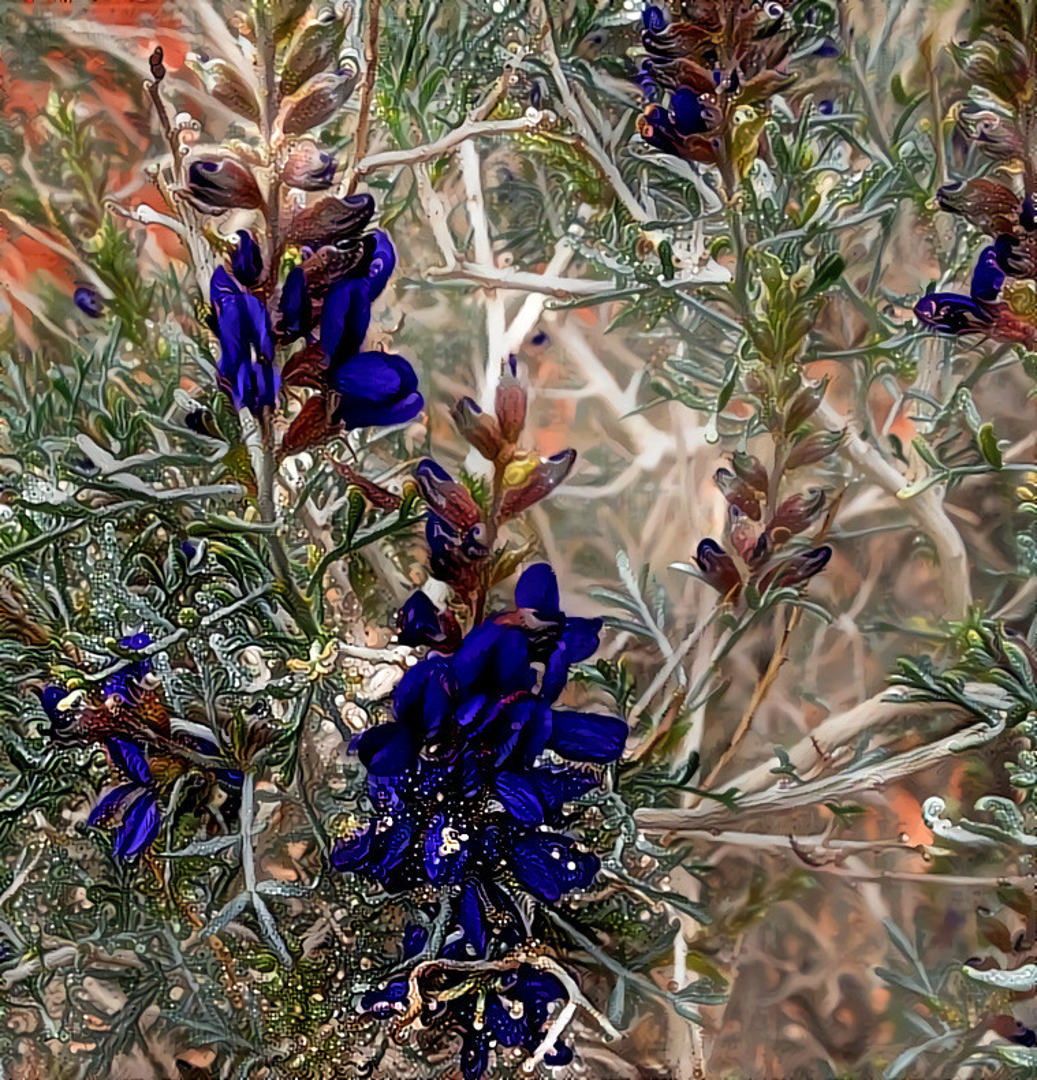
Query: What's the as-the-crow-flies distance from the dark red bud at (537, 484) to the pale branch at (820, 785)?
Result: Looks like 3.8 centimetres.
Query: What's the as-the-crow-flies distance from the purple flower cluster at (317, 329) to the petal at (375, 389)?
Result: Looks like 0.7 centimetres.
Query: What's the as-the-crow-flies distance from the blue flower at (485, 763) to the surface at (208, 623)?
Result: Looks like 2.8 centimetres.
